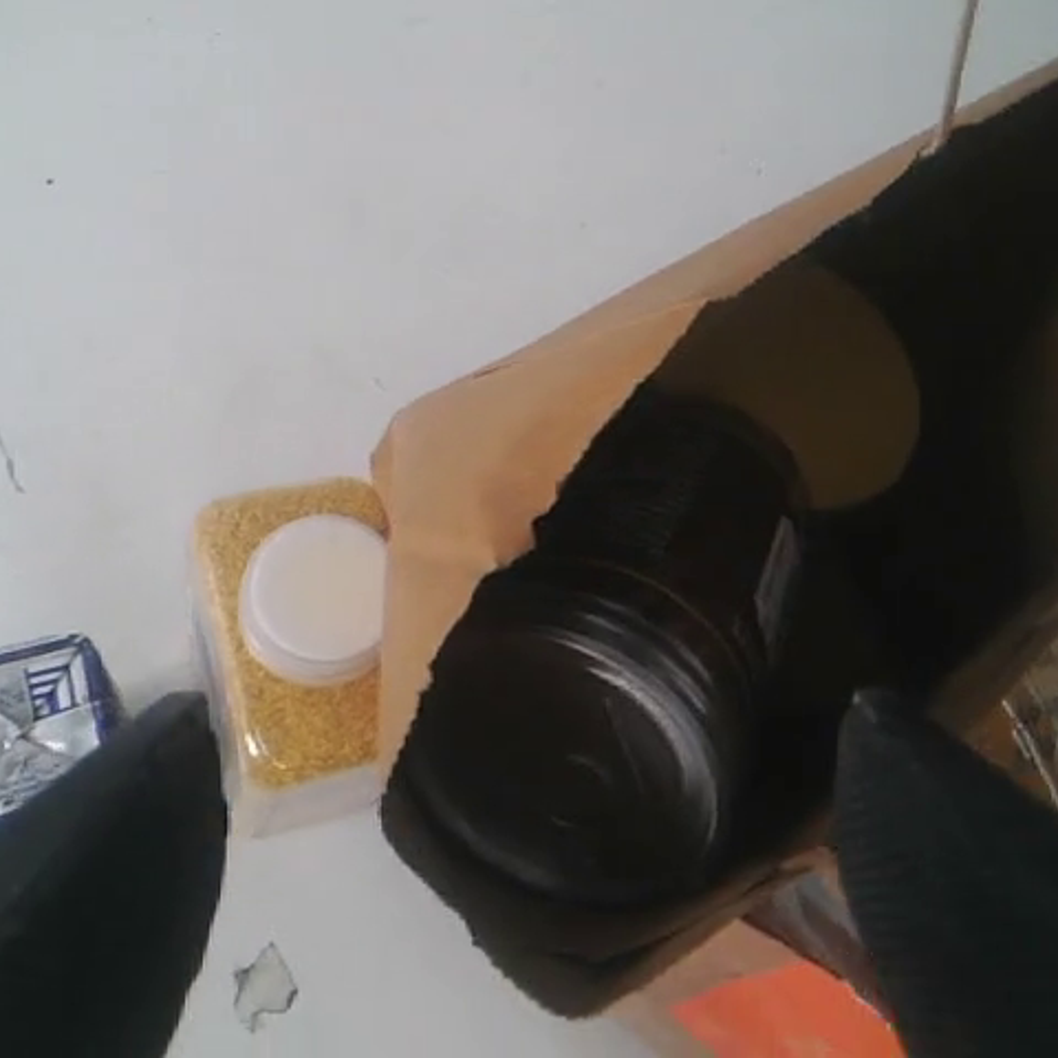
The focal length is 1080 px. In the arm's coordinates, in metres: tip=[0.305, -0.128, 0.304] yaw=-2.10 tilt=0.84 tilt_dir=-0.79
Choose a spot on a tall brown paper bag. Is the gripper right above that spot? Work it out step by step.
Tall brown paper bag: at (479, 452)
Spot straight below the gripper: (282, 930)
Gap right in the picture ≈ 0.012 m
Gap up in the picture ≈ 0.080 m
Picture right, in the arm's axes = (cos(yaw), sin(yaw)) = (cos(-2.10), sin(-2.10)) = (-0.505, -0.863)
Picture up, in the arm's axes = (-sin(yaw), cos(yaw)) = (0.863, -0.505)
Move = gap right × picture right + gap up × picture up = 0.012 × (-0.505, -0.863) + 0.080 × (0.863, -0.505) = (0.063, -0.051) m
Target = tip + move = (0.305, -0.128) + (0.063, -0.051) = (0.368, -0.179) m
Length of the move = √(0.063² + (-0.051)²) = 0.081 m
Lined up (within 0.02 m)? 0.081 ≥ 0.02, so no
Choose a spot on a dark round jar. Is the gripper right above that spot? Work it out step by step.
Dark round jar: at (576, 728)
Spot straight below the gripper: (282, 930)
Gap right in the picture ≈ 0.039 m
Gap up in the picture ≈ 0.027 m
Picture right, in the arm's axes = (cos(yaw), sin(yaw)) = (cos(-2.10), sin(-2.10)) = (-0.505, -0.863)
Picture up, in the arm's axes = (-sin(yaw), cos(yaw)) = (0.863, -0.505)
Move = gap right × picture right + gap up × picture up = 0.039 × (-0.505, -0.863) + 0.027 × (0.863, -0.505) = (0.004, -0.047) m
Target = tip + move = (0.305, -0.128) + (0.004, -0.047) = (0.309, -0.175) m
Length of the move = √(0.004² + (-0.047)²) = 0.047 m
Lined up (within 0.02 m)? 0.047 ≥ 0.02, so no
